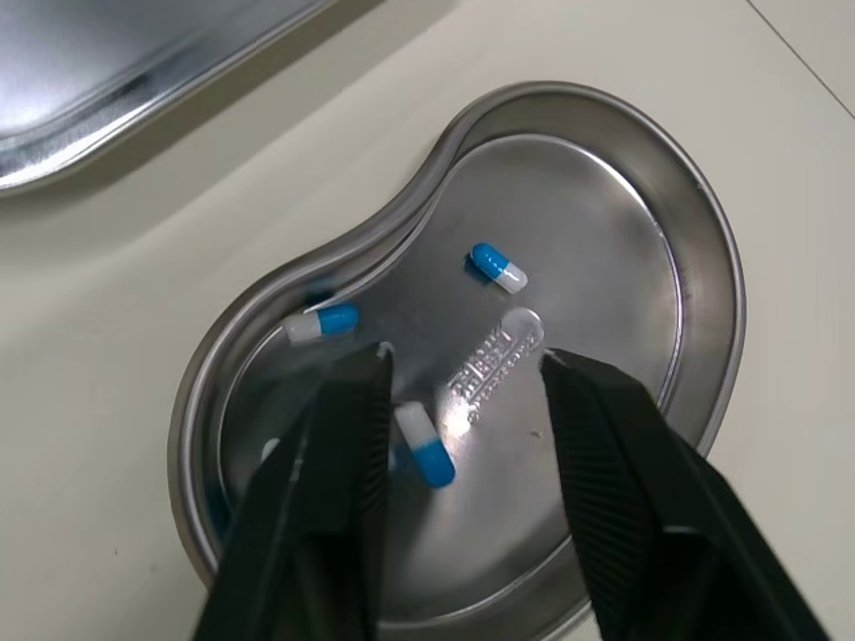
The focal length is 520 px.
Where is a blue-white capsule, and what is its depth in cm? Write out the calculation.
Location: (434, 464)
Opposite edges: (404, 404), (445, 485)
Size in the image = √((445 − 404)² + (485 − 404)²) = 91 px
Actual size ≈ 2.4 cm
Depth = focal length × actual size / size in the image = 520 × 2.4 / 91 = 13.7 cm
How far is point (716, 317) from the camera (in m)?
0.162
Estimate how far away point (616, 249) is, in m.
0.176
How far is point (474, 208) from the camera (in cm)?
16.1
